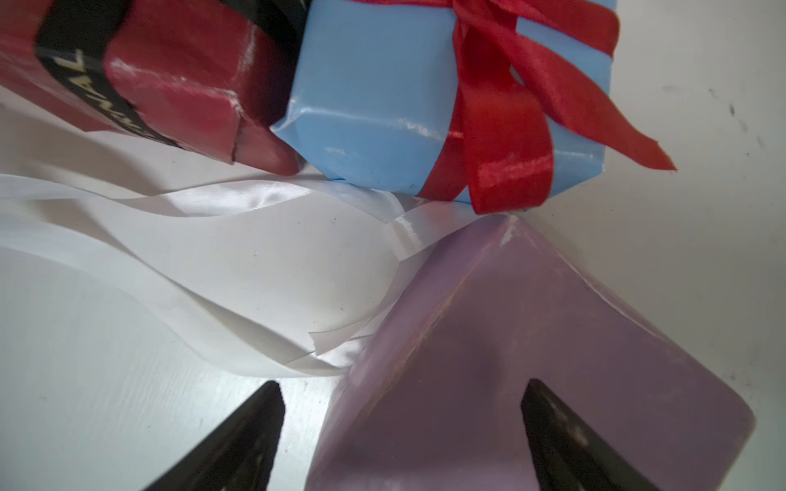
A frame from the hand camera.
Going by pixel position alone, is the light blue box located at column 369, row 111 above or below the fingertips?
above
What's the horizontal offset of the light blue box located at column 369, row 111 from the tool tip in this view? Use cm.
1.3 cm to the left
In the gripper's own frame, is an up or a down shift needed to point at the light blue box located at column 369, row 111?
up
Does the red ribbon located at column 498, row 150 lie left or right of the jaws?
right
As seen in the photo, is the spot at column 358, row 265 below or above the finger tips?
above
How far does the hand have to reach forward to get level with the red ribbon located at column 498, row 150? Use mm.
30 mm
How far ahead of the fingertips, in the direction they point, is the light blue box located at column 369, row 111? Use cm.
5.8 cm
